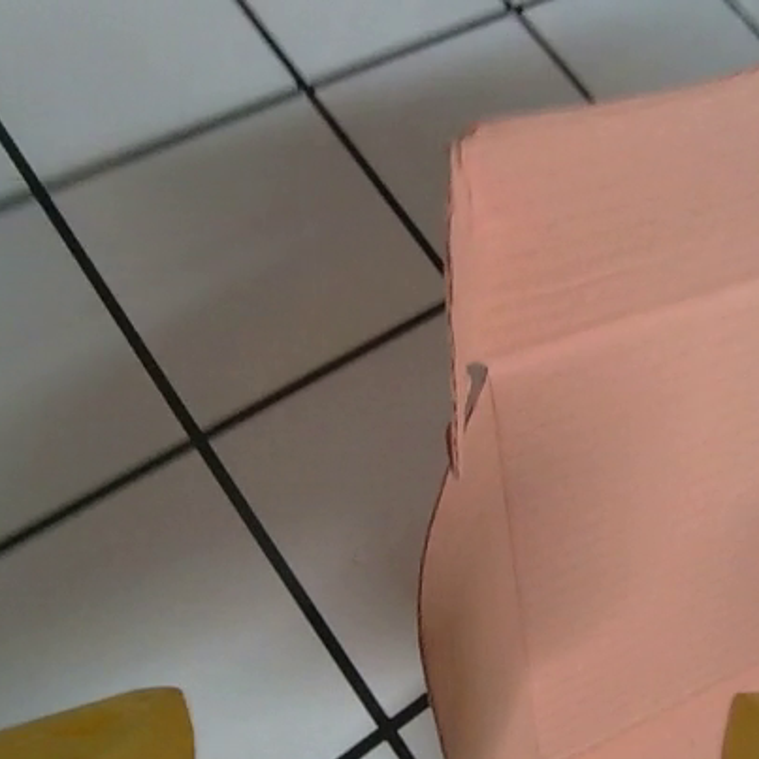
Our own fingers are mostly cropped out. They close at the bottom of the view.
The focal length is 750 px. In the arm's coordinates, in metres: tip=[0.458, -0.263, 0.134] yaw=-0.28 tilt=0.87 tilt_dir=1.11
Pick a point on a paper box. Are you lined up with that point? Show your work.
Paper box: pixel (754, 300)
Where the gripper would land if it went straight down: (365, 747)
Gap right in the picture ≈ 0.058 m
Gap up in the picture ≈ 0.074 m
Picture right, in the arm's axes = (cos(yaw), sin(yaw)) = (cos(-0.28), sin(-0.28)) = (0.961, -0.276)
Picture up, in the arm's axes = (-sin(yaw), cos(yaw)) = (0.276, 0.961)
Move = gap right × picture right + gap up × picture up = 0.058 × (0.961, -0.276) + 0.074 × (0.276, 0.961) = (0.076, 0.055) m
Goal = tip + move = (0.458, -0.263) + (0.076, 0.055) = (0.534, -0.208) m
Length of the move = √(0.076² + 0.055²) = 0.094 m
Lined up (within 0.02 m)? 0.094 ≥ 0.02, so no
